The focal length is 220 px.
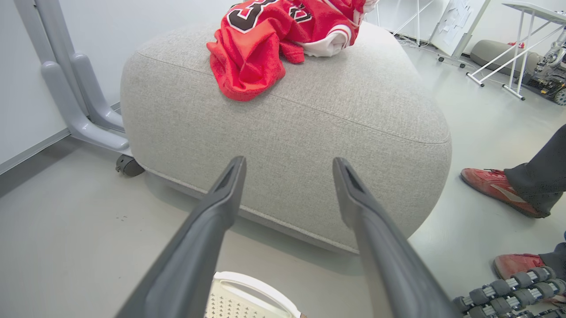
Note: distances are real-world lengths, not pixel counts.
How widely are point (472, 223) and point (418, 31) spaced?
10.570 ft

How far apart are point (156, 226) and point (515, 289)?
0.62 metres

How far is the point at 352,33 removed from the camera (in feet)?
1.08

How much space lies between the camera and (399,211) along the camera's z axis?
29.8 cm

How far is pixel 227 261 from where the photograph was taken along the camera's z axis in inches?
16.50

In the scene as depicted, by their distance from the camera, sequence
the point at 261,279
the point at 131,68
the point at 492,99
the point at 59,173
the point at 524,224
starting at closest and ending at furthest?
the point at 131,68, the point at 261,279, the point at 59,173, the point at 524,224, the point at 492,99

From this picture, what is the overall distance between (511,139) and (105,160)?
6.060 feet

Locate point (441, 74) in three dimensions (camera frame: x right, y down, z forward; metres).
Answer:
(1.432, -0.712, 1.924)

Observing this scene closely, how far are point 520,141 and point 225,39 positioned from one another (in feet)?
5.53

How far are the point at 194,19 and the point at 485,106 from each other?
76.17 inches

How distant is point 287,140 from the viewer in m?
0.29

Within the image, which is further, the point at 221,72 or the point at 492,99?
the point at 492,99

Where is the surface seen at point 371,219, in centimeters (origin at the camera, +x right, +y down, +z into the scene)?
(2.9, 2.2, 7.2)

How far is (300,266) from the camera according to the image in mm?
438

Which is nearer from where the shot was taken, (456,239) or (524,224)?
(456,239)

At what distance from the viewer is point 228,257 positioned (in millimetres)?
425

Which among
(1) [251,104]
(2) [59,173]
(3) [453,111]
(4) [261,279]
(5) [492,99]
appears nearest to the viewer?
(1) [251,104]

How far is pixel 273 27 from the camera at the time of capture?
28.6 centimetres

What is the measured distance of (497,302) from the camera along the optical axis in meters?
0.29

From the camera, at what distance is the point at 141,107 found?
335 mm

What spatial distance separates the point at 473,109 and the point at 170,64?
1.79 metres

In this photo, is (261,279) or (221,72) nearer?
(221,72)

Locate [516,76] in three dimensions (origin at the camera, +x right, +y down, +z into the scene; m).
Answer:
(2.452, -0.811, 2.137)
